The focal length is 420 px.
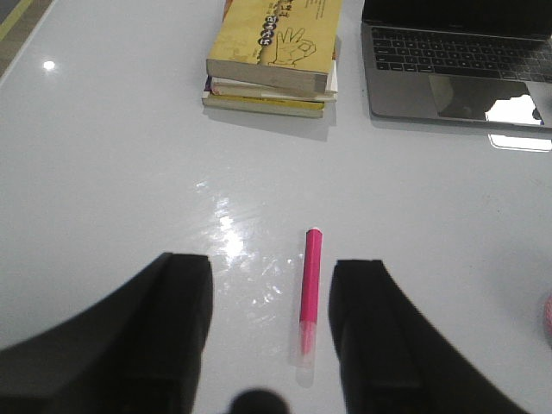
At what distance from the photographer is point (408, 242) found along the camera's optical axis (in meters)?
0.435

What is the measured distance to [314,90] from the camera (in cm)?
50.7

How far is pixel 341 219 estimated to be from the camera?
0.447 meters

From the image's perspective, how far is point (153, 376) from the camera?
76 mm

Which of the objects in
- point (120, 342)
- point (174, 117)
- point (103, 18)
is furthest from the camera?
point (103, 18)

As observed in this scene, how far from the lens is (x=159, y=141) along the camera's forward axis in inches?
19.59

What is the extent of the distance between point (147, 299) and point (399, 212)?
39.8 centimetres

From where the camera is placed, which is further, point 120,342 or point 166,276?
point 166,276

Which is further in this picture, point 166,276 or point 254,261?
point 254,261

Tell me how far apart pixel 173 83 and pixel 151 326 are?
1.685 ft

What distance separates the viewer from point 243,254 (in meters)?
0.415

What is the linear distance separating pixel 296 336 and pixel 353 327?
301 mm

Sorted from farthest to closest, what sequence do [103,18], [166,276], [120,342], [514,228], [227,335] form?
[103,18], [514,228], [227,335], [166,276], [120,342]

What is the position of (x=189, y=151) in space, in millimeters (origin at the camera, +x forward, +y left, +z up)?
(491, 101, 42)

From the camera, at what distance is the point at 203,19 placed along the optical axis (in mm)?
654

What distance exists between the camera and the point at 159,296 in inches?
3.82

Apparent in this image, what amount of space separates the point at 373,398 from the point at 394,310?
0.024 meters

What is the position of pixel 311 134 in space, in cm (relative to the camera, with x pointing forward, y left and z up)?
(52.0, -4.3, 6.5)

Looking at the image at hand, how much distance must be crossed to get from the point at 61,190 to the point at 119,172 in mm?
59

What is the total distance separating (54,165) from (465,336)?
0.448 meters

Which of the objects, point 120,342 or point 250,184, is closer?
point 120,342

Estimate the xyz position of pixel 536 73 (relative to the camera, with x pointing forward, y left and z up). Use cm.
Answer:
(60.6, -36.9, 16.2)

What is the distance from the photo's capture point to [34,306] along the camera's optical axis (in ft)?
1.219
